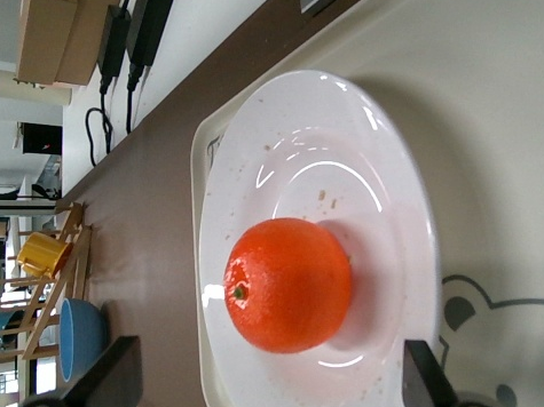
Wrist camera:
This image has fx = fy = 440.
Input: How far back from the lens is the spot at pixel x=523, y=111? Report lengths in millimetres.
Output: 173 mm or so.
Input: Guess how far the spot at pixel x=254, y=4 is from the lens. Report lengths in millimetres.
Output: I'd estimate 371 mm.
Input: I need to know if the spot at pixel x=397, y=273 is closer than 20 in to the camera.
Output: yep
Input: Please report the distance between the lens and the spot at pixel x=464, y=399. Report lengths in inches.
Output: The camera is 7.7 in from the spot at pixel x=464, y=399.
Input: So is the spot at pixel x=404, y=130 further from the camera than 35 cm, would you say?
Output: nope
